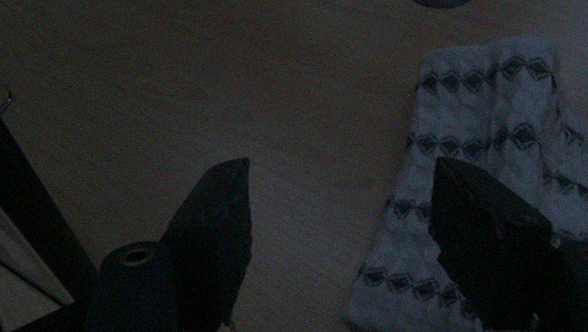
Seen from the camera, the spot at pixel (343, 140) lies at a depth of 0.210 metres.
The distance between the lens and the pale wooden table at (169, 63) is 0.262 metres.
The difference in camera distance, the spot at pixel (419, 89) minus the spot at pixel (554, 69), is 0.034 metres.
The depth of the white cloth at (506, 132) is 0.151 metres.
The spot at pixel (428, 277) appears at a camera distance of 0.150 metres.
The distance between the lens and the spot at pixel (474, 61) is 0.179 metres.
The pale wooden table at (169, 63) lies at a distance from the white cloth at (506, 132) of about 0.212 metres.
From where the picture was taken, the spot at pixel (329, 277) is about 0.174 metres away.
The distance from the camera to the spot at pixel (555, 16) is 0.235 metres.
